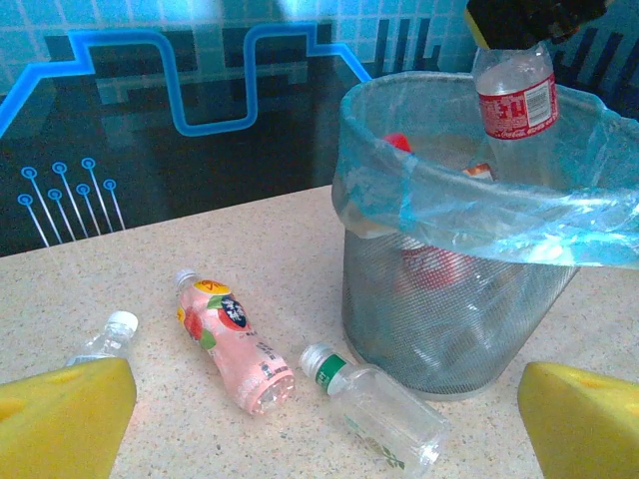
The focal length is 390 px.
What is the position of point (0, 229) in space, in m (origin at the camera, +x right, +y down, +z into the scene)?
(-0.459, -0.014, 0.553)

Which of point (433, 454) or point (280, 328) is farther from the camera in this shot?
point (280, 328)

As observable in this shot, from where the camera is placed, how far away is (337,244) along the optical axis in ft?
2.087

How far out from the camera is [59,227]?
589 mm

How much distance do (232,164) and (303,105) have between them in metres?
0.157

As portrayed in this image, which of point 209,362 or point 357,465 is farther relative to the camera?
point 209,362

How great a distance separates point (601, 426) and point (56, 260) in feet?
2.201

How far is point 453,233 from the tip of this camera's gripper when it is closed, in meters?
0.189

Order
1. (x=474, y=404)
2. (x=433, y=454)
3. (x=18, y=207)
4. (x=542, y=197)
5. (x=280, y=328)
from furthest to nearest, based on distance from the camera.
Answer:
(x=18, y=207), (x=280, y=328), (x=474, y=404), (x=433, y=454), (x=542, y=197)

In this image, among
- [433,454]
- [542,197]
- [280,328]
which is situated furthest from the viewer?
[280,328]

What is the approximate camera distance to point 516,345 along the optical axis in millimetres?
381

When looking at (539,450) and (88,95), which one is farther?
(88,95)

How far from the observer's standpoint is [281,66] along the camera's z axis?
60.7 centimetres

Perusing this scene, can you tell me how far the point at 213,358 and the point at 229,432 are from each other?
0.076 m

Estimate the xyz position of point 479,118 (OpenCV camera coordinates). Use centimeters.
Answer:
(18.8, -14.2, 45.3)

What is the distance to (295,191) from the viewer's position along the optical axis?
2.475 ft

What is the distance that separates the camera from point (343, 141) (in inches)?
12.67

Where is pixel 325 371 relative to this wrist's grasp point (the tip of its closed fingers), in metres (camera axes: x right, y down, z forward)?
(0.006, 0.105, 0.315)

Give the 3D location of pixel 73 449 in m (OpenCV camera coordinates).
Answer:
(-0.047, 0.040, 0.073)

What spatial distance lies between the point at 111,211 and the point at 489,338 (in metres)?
0.567

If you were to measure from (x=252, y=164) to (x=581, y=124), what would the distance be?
1.582 ft

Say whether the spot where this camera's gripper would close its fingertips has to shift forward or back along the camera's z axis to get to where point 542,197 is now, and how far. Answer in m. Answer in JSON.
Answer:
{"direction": "forward", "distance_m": 0.143}

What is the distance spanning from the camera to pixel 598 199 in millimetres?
238

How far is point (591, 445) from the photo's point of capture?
0.069m

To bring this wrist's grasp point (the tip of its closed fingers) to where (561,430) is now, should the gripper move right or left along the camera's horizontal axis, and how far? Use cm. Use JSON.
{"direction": "right", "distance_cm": 4.8}

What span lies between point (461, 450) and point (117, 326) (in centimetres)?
39.2

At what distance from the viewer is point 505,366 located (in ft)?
1.379
